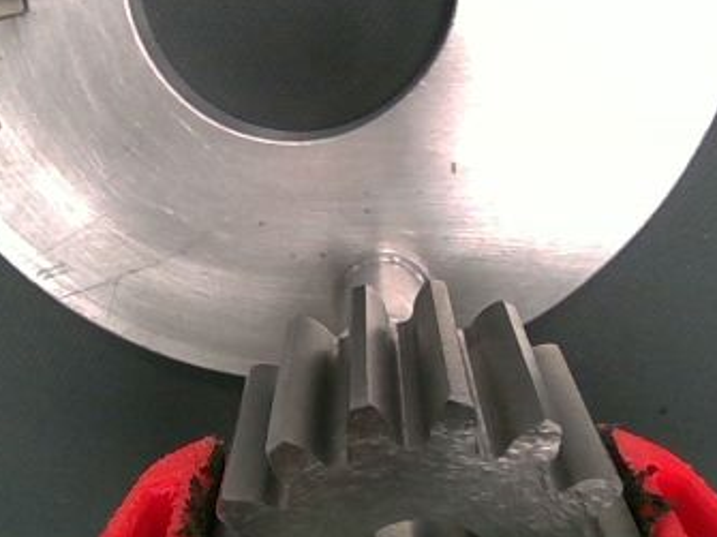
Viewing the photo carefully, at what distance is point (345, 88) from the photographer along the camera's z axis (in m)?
0.133

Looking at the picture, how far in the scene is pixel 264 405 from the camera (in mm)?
89

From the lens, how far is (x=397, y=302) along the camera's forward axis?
0.422 ft

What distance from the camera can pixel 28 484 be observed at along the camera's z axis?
161mm

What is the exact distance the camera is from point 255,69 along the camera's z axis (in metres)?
0.133

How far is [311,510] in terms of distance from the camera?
7.7 cm

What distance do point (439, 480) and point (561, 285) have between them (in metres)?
0.069

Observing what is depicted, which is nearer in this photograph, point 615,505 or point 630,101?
point 615,505

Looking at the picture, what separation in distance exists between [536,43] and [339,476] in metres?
0.077

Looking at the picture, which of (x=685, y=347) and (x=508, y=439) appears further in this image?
(x=685, y=347)

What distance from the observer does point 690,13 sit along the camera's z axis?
0.123 metres

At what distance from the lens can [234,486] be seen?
77mm

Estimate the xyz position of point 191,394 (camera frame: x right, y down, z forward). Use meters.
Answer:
(-0.031, 0.023, 0.152)

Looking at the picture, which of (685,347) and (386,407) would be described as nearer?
(386,407)

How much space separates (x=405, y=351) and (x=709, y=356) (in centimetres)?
8.2

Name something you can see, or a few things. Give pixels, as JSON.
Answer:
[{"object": "free pin", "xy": [382, 270]}]

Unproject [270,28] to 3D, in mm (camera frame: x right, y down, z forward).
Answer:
(-14, -38, 130)

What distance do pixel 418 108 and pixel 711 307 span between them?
0.204ft
